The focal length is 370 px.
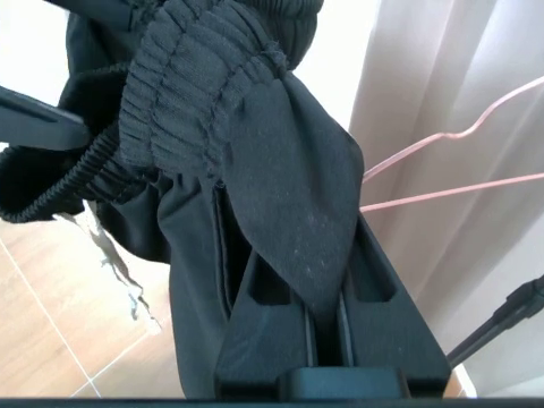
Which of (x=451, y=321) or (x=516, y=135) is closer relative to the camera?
(x=516, y=135)

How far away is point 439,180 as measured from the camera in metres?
0.725

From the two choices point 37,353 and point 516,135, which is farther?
point 37,353

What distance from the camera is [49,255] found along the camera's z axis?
4.555 feet

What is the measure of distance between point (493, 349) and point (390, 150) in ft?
2.017

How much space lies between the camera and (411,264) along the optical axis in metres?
0.969

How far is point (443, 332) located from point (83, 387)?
106.4 centimetres

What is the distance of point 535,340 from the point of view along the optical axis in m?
0.796

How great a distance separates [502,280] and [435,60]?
1.501ft

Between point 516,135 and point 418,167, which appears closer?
point 516,135

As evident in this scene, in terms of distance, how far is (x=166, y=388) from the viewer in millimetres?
1106

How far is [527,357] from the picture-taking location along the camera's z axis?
0.827 m

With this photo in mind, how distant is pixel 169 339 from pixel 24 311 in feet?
1.689

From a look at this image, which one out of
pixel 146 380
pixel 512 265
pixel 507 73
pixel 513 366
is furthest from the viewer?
pixel 146 380

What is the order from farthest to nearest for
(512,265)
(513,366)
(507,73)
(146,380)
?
1. (146,380)
2. (513,366)
3. (512,265)
4. (507,73)

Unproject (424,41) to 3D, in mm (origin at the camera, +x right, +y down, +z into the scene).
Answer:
(264, -281, 624)

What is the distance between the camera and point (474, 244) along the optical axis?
786 mm

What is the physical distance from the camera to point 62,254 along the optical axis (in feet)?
4.557

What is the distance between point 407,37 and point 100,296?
1226 mm

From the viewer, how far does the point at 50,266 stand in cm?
135.7

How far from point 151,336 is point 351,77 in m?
1.005

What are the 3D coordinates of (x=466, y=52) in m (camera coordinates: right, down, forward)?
(0.304, -0.236, 0.560)

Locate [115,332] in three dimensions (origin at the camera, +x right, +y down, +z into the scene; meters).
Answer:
(-0.515, 0.425, 1.210)
